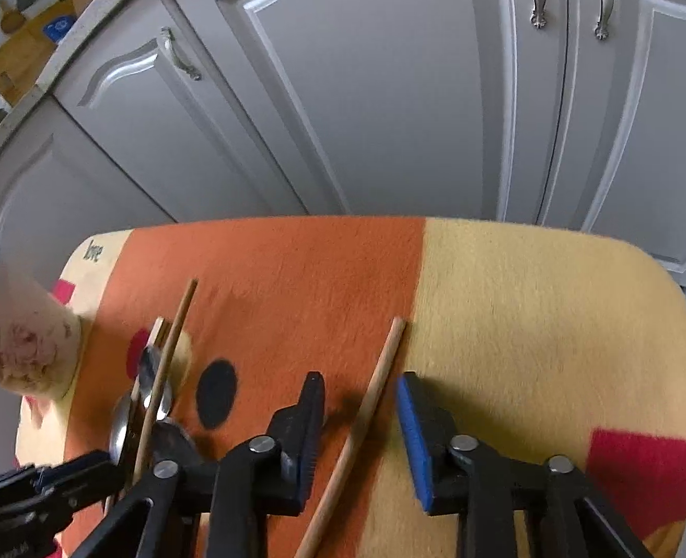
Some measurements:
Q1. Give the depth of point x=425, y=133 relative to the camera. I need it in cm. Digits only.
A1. 40.2

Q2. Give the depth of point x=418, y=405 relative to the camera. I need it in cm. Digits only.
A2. 9.5

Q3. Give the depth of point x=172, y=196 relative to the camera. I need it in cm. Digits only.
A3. 72.9

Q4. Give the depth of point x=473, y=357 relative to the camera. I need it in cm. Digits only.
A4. 12.0

